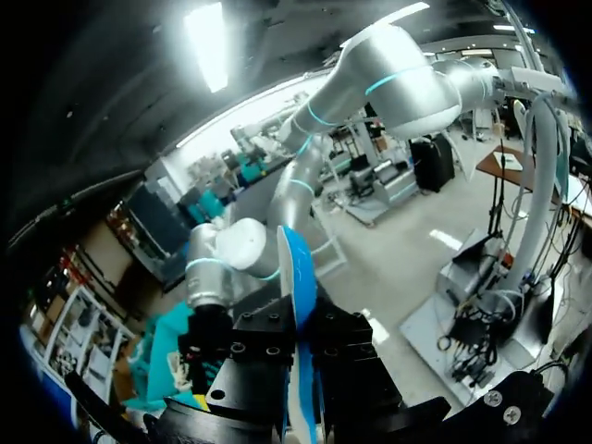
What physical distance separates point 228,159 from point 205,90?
6.253ft

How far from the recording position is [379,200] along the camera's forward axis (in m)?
1.951

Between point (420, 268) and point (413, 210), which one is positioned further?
point (413, 210)

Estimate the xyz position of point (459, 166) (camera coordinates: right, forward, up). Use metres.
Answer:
(2.035, 1.825, 0.792)

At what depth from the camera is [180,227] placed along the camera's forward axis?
1.590 metres

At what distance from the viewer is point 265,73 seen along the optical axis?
3641 mm

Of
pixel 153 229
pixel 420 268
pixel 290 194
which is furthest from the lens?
pixel 153 229

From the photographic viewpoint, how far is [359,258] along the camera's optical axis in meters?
1.626

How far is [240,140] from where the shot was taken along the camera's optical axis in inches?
48.39

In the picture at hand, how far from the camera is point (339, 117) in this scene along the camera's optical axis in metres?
0.350

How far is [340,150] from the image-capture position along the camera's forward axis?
3429 mm

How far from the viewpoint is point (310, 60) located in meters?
3.678

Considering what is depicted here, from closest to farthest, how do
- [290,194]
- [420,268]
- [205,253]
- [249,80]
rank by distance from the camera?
[205,253] → [290,194] → [420,268] → [249,80]

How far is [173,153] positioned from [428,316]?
19.303 ft

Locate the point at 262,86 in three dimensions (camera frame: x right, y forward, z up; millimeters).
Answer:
(-966, 3810, 3445)

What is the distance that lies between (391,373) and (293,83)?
548.1 cm

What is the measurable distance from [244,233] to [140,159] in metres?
5.466

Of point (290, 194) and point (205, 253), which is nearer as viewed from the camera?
point (205, 253)

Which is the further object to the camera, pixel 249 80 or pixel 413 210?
pixel 249 80

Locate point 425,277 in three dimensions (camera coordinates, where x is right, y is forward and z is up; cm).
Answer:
(86.8, 114.9, -35.7)

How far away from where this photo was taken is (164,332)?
0.576 m

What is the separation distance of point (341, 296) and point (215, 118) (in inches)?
190.29

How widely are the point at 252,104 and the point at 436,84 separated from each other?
5.114 m
